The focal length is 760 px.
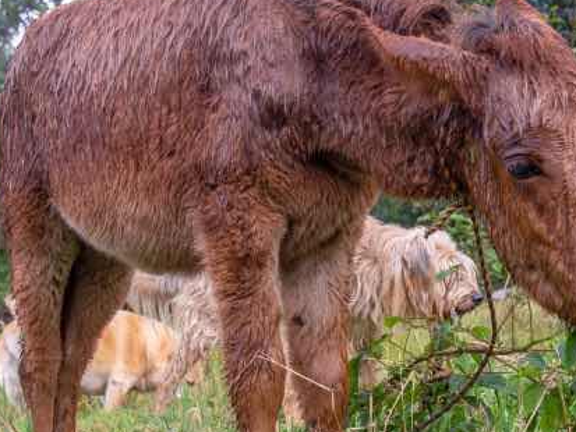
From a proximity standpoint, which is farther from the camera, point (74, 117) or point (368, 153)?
point (74, 117)

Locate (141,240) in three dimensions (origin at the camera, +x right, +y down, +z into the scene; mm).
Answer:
(-492, 83, 2611)

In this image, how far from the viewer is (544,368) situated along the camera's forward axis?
2.04 m

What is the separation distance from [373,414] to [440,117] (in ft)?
3.83

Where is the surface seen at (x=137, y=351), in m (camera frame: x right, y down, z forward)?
(-1.45, 1.32, 7.47)

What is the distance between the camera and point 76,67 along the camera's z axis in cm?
287

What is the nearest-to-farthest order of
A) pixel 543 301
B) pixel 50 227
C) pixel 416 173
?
pixel 543 301, pixel 416 173, pixel 50 227

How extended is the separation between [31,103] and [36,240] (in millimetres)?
545

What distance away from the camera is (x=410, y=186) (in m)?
2.08

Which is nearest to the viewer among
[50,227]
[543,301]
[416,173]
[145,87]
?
[543,301]

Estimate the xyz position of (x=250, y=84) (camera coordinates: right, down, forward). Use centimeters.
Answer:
(-11, -38, 224)

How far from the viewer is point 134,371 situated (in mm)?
7334

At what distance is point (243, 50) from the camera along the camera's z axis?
229 centimetres

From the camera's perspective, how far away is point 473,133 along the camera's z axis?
1913 millimetres

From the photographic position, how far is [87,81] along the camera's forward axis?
2.78m

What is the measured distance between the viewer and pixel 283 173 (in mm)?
2230

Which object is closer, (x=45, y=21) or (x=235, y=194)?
(x=235, y=194)

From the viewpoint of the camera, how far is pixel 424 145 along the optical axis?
2.03 meters

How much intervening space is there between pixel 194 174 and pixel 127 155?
0.35 m

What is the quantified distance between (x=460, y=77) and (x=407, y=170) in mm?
307

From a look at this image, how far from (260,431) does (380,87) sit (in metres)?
1.04

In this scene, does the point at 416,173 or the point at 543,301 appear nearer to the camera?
the point at 543,301

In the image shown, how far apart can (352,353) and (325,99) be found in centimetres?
331
